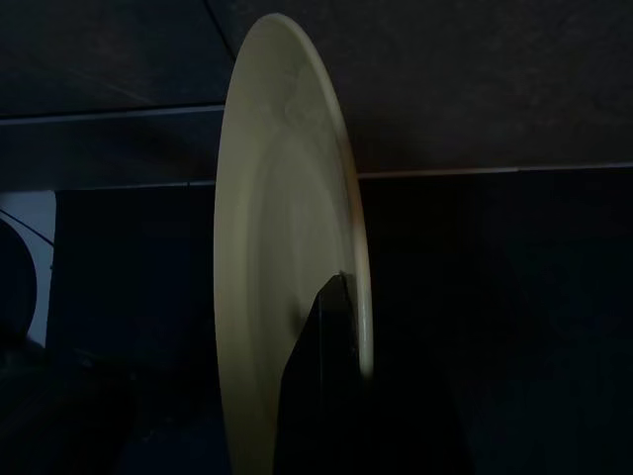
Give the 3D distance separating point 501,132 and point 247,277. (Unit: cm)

Best guess: 30 cm.

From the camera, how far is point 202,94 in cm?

I'd estimate 31 cm.

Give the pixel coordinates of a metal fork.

This photo doesn't show any metal fork.

